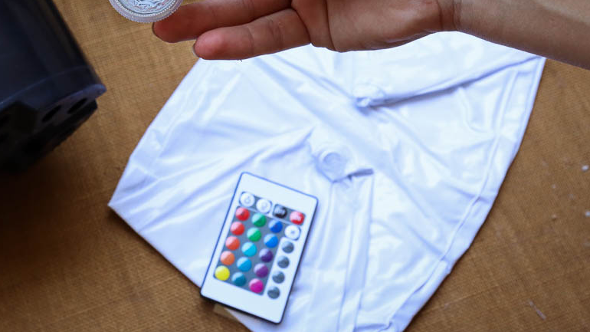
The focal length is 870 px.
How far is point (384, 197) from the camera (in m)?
0.455
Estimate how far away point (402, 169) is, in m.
0.461
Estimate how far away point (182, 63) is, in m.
0.482
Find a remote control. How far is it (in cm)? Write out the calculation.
Location: (260, 248)
Edge pixels: (241, 310), (278, 184)
Apparent size = sqrt((278 - 241)^2 + (310 - 184)^2) = 131 px
Physical size ≈ 6.7 cm
Depth = focal length * physical size / apparent size = 870 * 6.7 / 131 = 44.5 cm
